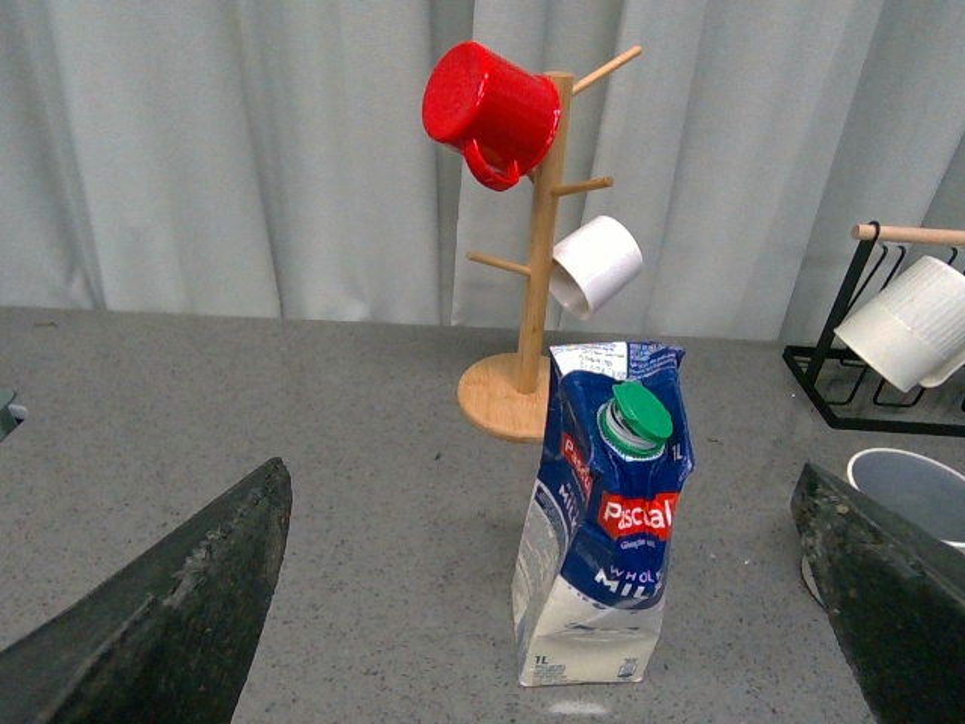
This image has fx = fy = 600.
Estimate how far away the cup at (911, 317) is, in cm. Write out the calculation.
Physical size ≈ 9.8 cm
Edges: (885, 288), (956, 367)
Apparent size = √((956 - 885)² + (367 - 288)²) = 106 px
Distance from the camera = focal length × physical size / apparent size = 600 × 9.8 / 106 = 55.5 cm
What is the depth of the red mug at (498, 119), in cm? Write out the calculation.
Physical size ≈ 9.2 cm
Edges: (432, 75), (546, 151)
Apparent size = √((546 - 432)² + (151 - 75)²) = 137 px
Distance from the camera = focal length × physical size / apparent size = 600 × 9.2 / 137 = 40.3 cm
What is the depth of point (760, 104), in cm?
56.9
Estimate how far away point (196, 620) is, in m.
0.07
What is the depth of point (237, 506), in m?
0.08
